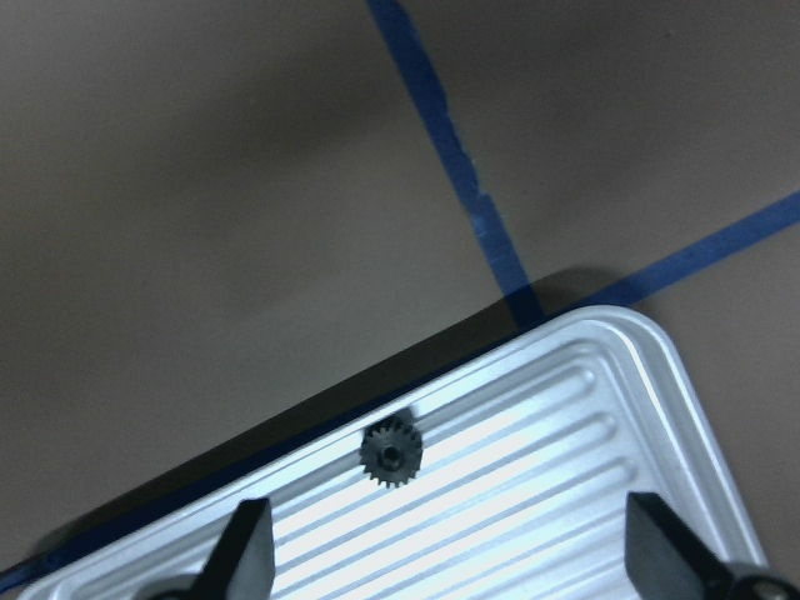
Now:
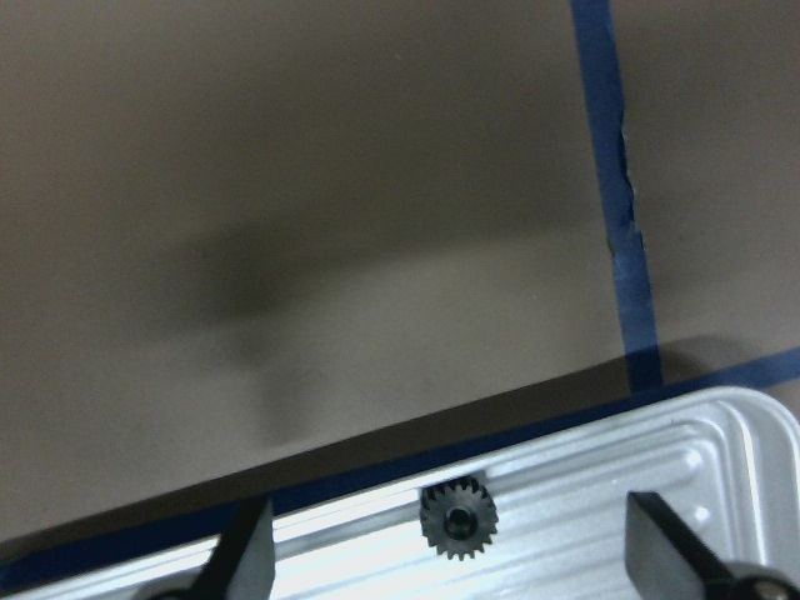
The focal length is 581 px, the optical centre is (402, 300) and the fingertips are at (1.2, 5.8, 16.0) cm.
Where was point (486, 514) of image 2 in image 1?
[412, 447]
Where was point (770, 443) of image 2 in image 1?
[648, 348]
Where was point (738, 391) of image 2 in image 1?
[604, 308]
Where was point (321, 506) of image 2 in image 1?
[277, 462]
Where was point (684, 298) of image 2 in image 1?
[542, 240]
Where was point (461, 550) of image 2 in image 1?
[396, 479]
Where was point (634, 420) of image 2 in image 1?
[522, 345]
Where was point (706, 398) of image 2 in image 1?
[578, 317]
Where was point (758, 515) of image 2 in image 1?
[660, 411]
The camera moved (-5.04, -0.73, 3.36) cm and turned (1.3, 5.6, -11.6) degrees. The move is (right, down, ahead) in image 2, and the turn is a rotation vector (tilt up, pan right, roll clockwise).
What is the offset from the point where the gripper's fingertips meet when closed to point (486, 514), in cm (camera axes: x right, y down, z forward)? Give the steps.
Match in image 1: (412, 447)
Lens distortion: small
Corrected for the turn = (412, 447) rotated by (-1.3, -5.6, 11.6) degrees = (324, 455)
Parallax in x = 324 - 486 = -162 px
Pixels from centre = 324 - 402 = -78 px
Depth = (focal length * move right - pixels from centre * move ahead) / parallax = (581 * (-5.04) - (-78) * 3.36) / (-162) = (-2928.24 - (-262.08)) / (-162) = -2666.16 / (-162) = 16.5 cm
Right of the camera = (x - centre x) * depth / focal length = (486 - 402) * 16.5 / 581 = 2.4 cm
Down from the camera = (y - centre y) * depth / focal length = (514 - 300) * 16.5 / 581 = 6.1 cm
From the fingertips = (right, down, depth) - fingertips = (2.4, 6.1, 16.5) - (1.2, 5.8, 16.0) = (1.2, 0.3, 0.5) cm
Between the fingers? yes
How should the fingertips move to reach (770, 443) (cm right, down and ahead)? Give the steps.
Match in image 1: (648, 348)
Lens distortion: small
Corrected for the turn = (648, 348) rotated by (-1.3, -5.6, 11.6) degrees = (569, 401)
Parallax in x = 569 - 770 = -201 px
Pixels from centre = 569 - 402 = 167 px
Depth = (focal length * move right - pixels from centre * move ahead) / parallax = (581 * (-5.04) - 167 * 3.36) / (-201) = (-2928.24 - 561.12) / (-201) = -3489.36 / (-201) = 17.4 cm
Right of the camera = (x - centre x) * depth / focal length = (770 - 402) * 17.4 / 581 = 11.0 cm
Down from the camera = (y - centre y) * depth / focal length = (443 - 300) * 17.4 / 581 = 4.3 cm
From the fingertips = (right, down, depth) - fingertips = (11.0, 4.3, 17.4) - (1.2, 5.8, 16.0) = (9.8, -1.5, 1.4) cm
Between the fingers? no
